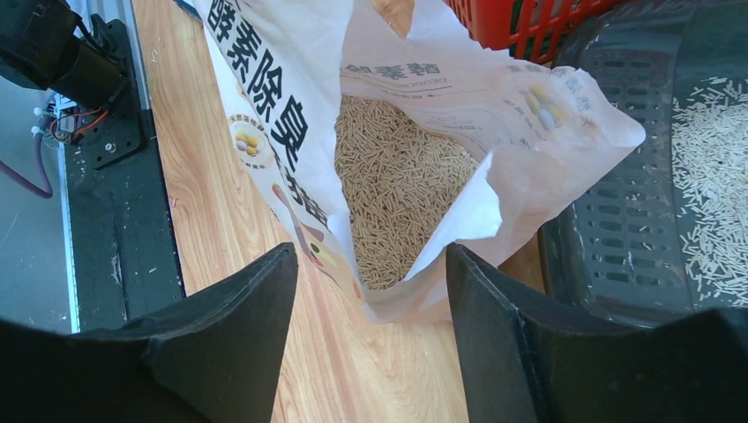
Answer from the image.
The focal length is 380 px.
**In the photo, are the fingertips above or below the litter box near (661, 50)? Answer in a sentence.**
The fingertips appear below the litter box near (661, 50) in the photo.

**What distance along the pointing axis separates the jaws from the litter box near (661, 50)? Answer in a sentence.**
Moving straight along its axis, the tool tip reaches the level of the litter box near (661, 50) after 0.152 meters.

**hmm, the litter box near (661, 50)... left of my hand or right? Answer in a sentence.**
In this image, the litter box near (661, 50) sits on the gripper's right.

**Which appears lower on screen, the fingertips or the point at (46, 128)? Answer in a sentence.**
The fingertips are lower in the image.

